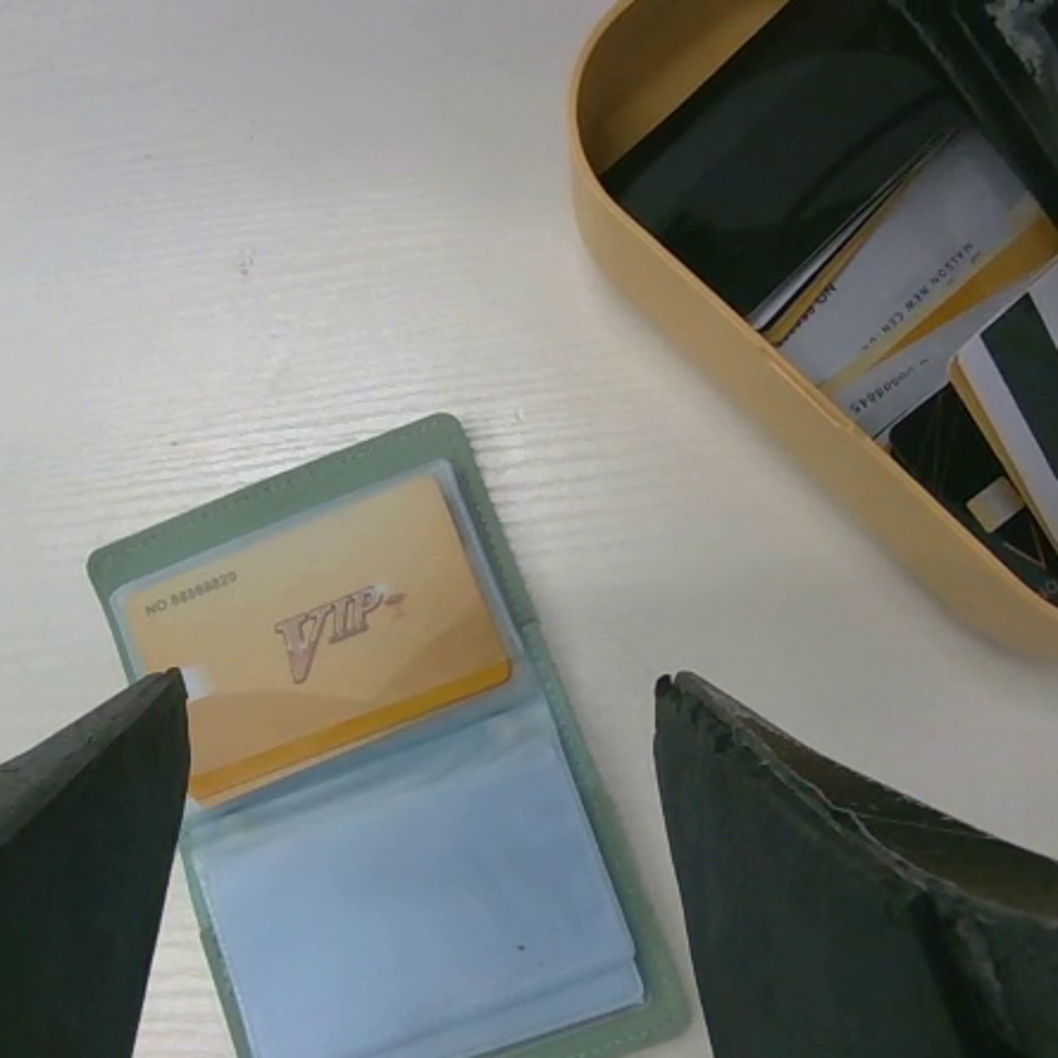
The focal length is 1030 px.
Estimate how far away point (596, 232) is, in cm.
24.5
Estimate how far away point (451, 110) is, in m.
0.285
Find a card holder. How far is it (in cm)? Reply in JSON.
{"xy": [430, 930], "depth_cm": 24.0}
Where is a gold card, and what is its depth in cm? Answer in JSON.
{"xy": [325, 630], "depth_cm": 25.3}
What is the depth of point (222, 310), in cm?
28.4
